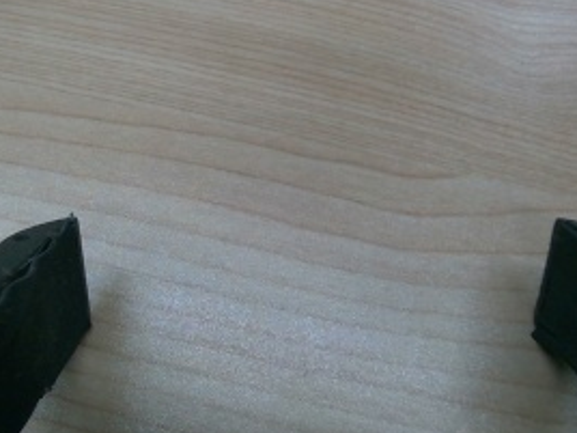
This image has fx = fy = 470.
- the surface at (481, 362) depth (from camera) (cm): 10
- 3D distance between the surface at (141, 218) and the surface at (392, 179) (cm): 6
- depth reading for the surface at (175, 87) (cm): 12
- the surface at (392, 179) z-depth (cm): 11
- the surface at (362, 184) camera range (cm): 11
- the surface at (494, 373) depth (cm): 9
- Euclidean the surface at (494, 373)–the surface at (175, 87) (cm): 10
